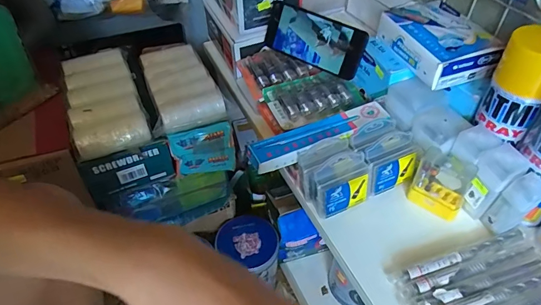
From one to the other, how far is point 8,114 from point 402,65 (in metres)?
0.54

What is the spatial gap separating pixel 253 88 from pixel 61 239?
1.406ft

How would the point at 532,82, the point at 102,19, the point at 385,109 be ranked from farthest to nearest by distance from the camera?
the point at 102,19 → the point at 385,109 → the point at 532,82

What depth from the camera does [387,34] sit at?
548 mm

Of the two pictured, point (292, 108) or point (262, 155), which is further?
point (292, 108)

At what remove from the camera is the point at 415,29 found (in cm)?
51.7

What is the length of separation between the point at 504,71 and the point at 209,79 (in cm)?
38.5

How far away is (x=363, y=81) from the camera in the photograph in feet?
1.96

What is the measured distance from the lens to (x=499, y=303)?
0.40m

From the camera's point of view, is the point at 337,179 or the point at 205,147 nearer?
the point at 337,179

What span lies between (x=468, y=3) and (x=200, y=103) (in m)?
0.42

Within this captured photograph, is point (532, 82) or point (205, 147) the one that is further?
point (205, 147)

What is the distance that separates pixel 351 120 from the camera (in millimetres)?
535

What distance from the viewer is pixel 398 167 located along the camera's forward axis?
495 mm

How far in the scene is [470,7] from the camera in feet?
1.81

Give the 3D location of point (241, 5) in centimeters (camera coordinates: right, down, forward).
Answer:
(-4.5, -22.8, 59.6)

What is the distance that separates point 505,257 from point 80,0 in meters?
0.73

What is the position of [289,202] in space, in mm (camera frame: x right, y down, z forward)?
(36, 93, 725)

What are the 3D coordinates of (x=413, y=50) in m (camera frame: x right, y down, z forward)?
(0.188, -0.133, 0.503)

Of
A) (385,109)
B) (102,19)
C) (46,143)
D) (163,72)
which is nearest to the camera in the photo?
(46,143)

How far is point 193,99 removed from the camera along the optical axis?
0.55m

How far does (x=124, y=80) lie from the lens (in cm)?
57.8

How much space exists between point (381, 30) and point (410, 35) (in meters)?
0.06
